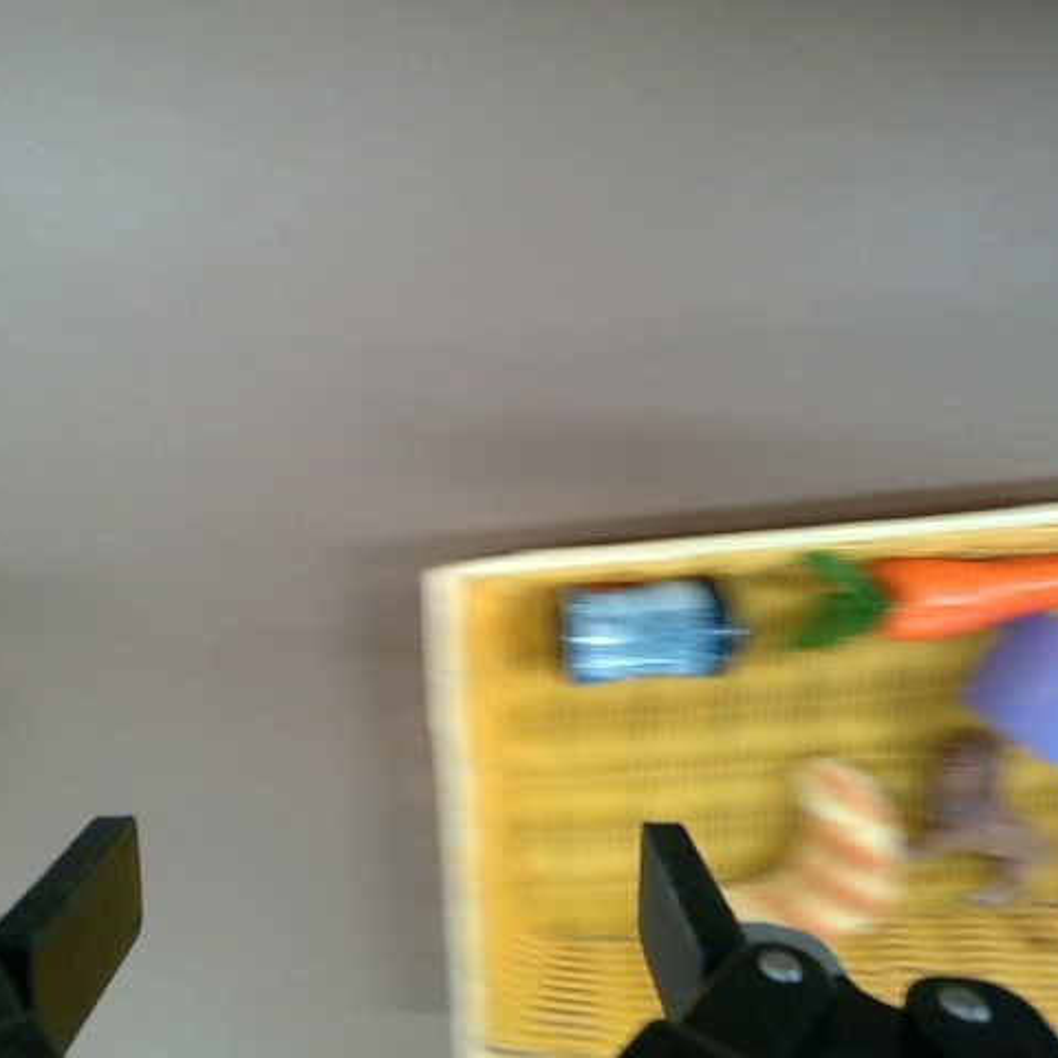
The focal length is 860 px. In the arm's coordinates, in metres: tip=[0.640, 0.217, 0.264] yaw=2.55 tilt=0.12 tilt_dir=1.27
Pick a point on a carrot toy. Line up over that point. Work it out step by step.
Carrot toy: at (1001, 591)
Where the gripper would land: (409, 529)
Gap right in the image ≈ 0.284 m
Gap up in the image ≈ -0.027 m
Image right, in the arm's axes = (cos(yaw), sin(yaw)) = (cos(2.55), sin(2.55)) = (-0.830, 0.558)
Image up, in the arm's axes = (-sin(yaw), cos(yaw)) = (-0.558, -0.830)
Move = gap right * image right + gap up * image up = 0.284 * (-0.830, 0.558) + (-0.027) * (-0.558, -0.830) = (-0.221, 0.181) m
Goal = tip + move = (0.640, 0.217) + (-0.221, 0.181) = (0.419, 0.398) m
Distance to move = sqrt((-0.221)^2 + 0.181^2) = 0.286 m
Lined up already (within 0.02 m)? 0.286 >= 0.02, so no
